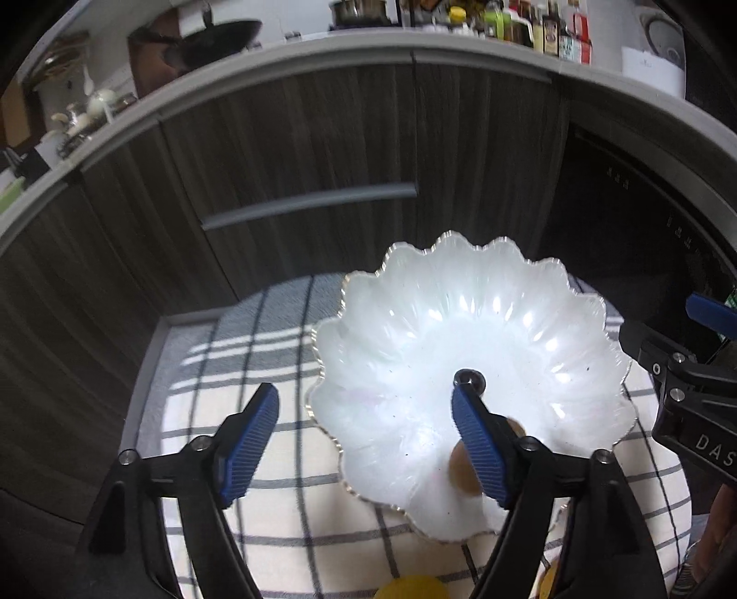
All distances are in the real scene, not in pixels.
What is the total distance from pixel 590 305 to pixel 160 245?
3.239 feet

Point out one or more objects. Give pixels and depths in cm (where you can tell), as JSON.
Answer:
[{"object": "checked cloth", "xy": [258, 369], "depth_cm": 28.6}, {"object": "yellow fruit", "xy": [410, 590]}, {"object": "brown kiwi", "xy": [461, 468]}, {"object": "small dark fruit", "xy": [470, 379]}, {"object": "white scalloped bowl", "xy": [530, 286], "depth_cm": 26.9}]

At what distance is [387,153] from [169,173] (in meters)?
0.550

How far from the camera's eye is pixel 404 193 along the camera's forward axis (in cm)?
65.9

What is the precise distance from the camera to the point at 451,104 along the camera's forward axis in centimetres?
48.3

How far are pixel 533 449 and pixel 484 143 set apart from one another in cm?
70.8

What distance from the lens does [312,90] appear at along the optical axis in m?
0.450

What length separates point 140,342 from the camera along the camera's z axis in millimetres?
783

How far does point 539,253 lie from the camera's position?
76.2 centimetres

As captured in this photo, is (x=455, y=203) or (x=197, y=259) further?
(x=197, y=259)

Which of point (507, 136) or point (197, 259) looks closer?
point (507, 136)

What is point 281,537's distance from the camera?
0.567ft

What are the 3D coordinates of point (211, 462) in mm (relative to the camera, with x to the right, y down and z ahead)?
(-45, 43, 65)

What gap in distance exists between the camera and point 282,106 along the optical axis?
46.9 cm

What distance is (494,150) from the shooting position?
0.566 m

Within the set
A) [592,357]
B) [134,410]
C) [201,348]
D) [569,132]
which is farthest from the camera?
[134,410]

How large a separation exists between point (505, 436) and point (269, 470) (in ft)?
0.706

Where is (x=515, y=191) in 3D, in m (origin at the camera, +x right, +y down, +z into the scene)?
(0.416, -0.336, 0.654)
